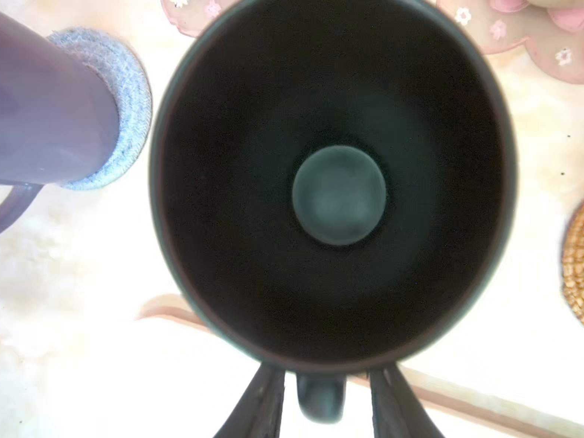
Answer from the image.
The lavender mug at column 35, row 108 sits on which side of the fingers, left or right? I'd say left.
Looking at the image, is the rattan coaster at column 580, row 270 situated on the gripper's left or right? Right.
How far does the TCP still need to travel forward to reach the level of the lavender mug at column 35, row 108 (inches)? 3.2 in along the approach axis.
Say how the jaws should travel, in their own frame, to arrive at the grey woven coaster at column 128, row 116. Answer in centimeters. You'd move 13.8 cm left, 6.5 cm up and 12.7 cm forward.
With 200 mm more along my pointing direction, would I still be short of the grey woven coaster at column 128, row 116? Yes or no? No.
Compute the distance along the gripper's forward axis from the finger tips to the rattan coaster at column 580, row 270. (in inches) 2.3 in more.
